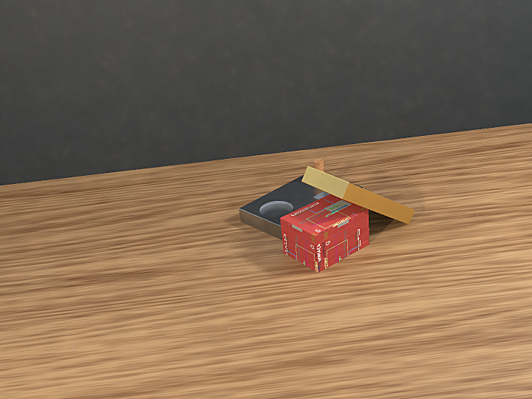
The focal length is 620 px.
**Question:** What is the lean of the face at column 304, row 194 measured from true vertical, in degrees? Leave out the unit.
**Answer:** 90

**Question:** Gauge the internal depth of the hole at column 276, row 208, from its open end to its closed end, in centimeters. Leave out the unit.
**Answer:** 0.4

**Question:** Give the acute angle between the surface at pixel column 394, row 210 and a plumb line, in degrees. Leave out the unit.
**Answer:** 0

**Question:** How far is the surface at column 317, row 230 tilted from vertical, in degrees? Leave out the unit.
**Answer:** 89

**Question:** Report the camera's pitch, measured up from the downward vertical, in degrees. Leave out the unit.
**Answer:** 63

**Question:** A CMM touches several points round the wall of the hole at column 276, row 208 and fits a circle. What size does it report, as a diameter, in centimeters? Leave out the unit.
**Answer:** 4.8

